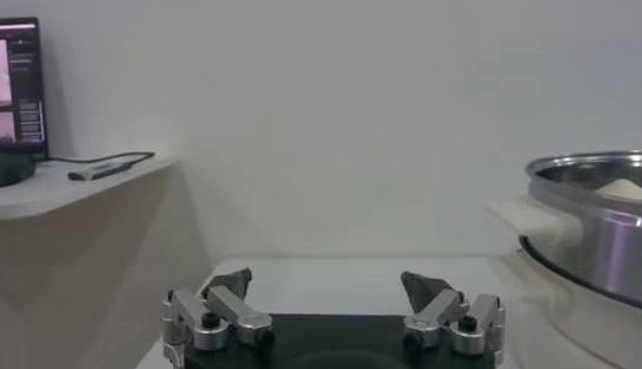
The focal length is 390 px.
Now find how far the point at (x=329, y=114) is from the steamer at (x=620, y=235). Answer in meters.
approx. 0.482 m

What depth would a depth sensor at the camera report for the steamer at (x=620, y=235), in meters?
approx. 0.271 m

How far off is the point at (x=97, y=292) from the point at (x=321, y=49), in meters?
approx. 0.650 m

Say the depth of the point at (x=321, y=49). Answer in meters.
approx. 0.669 m

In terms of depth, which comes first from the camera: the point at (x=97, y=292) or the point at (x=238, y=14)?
the point at (x=238, y=14)

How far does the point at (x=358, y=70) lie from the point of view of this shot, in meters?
approx. 0.670 m

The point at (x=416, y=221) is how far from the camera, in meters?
approx. 0.703 m

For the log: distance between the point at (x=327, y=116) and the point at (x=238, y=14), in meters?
approx. 0.232 m

